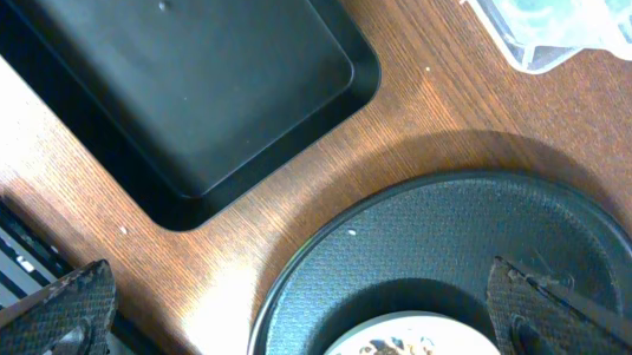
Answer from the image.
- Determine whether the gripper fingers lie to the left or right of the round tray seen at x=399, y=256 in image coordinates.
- Left
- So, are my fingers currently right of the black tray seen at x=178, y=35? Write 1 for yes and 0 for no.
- 1
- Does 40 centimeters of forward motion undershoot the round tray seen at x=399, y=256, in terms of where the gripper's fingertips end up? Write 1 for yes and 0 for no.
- 0
